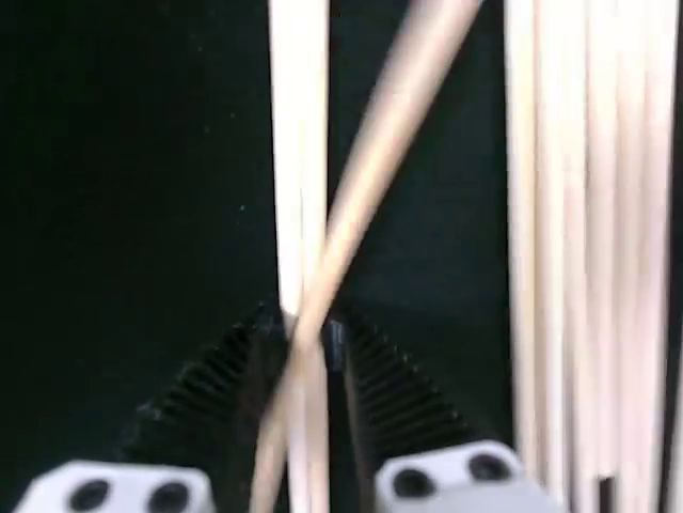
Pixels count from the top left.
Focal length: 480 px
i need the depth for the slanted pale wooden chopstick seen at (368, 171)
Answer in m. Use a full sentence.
The camera is separated from the slanted pale wooden chopstick seen at (368, 171) by 0.11 meters.
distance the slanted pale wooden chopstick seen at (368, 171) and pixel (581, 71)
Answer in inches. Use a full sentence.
The slanted pale wooden chopstick seen at (368, 171) and pixel (581, 71) are 2 inches apart.
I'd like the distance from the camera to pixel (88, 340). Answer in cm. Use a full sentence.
In this image, the depth of pixel (88, 340) is roughly 12 centimeters.
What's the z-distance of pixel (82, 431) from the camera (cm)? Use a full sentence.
In camera coordinates, pixel (82, 431) has a depth of 13 centimeters.
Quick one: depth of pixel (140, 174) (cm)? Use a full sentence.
Seen from the camera, pixel (140, 174) lies at a depth of 11 centimeters.
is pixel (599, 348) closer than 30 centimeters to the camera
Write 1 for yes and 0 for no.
1
